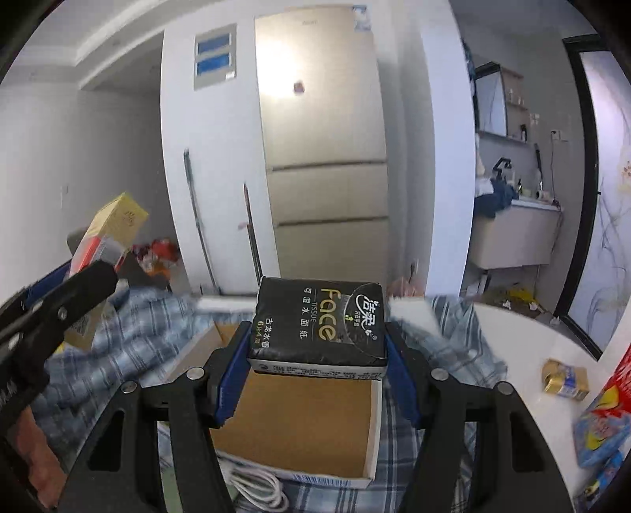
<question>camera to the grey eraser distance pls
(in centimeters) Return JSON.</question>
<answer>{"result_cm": null}</answer>
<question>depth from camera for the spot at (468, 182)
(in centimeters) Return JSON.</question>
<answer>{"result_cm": 99.4}</answer>
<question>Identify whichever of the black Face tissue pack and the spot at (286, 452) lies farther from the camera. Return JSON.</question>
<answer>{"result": "spot at (286, 452)"}</answer>
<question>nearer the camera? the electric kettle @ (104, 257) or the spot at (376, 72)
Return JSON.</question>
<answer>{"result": null}</answer>
